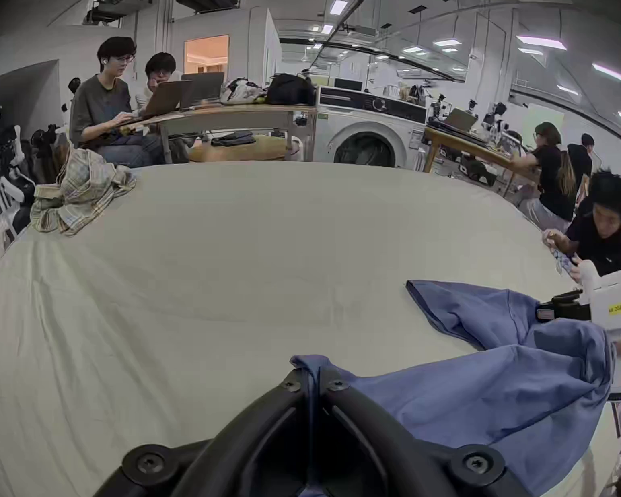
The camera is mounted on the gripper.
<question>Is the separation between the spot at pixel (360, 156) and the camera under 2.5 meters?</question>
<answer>yep</answer>
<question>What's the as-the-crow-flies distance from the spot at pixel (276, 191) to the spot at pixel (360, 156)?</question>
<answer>about 808 millimeters</answer>
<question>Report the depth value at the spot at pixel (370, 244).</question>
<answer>about 389 millimeters</answer>
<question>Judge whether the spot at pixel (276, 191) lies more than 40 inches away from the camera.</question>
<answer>nope</answer>
